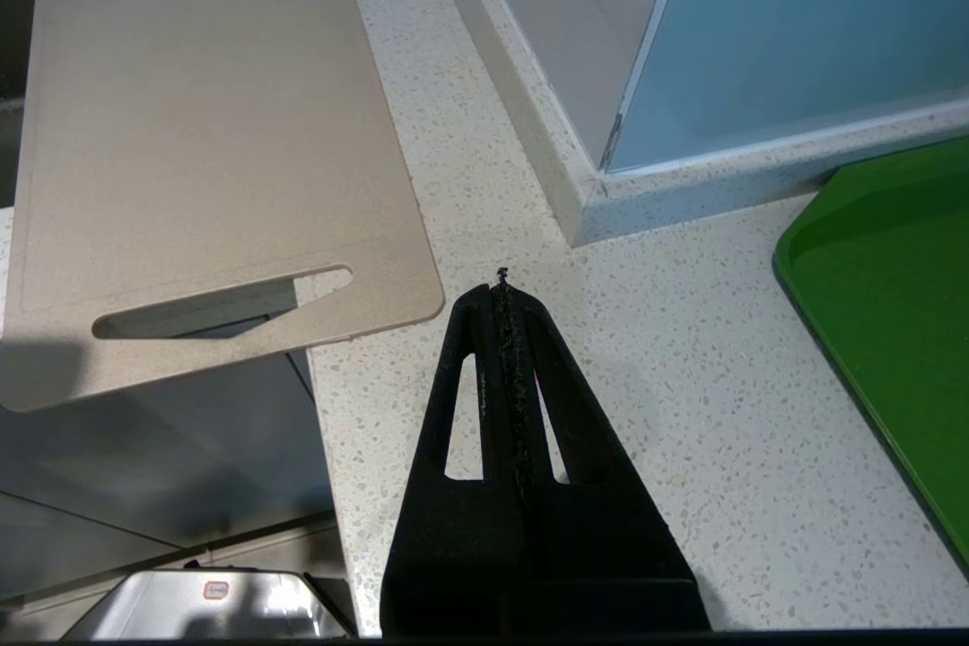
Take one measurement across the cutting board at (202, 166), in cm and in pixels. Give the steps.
Physical size ≈ 24.4 cm
Edge pixels: (16, 209), (393, 124)
Size in pixels = √((393 − 16)² + (209 − 124)²) = 386 px
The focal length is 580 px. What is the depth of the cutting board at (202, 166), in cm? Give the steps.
Depth = focal length × physical size ÷ size in pixels = 580 × 24.4 ÷ 386 = 36.7 cm
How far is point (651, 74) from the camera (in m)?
0.298
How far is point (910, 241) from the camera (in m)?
0.377
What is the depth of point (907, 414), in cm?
32.0
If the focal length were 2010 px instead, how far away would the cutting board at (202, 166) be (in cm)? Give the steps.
Depth = focal length × physical size ÷ size in pixels = 2010 × 24.4 ÷ 386 = 127.1 cm
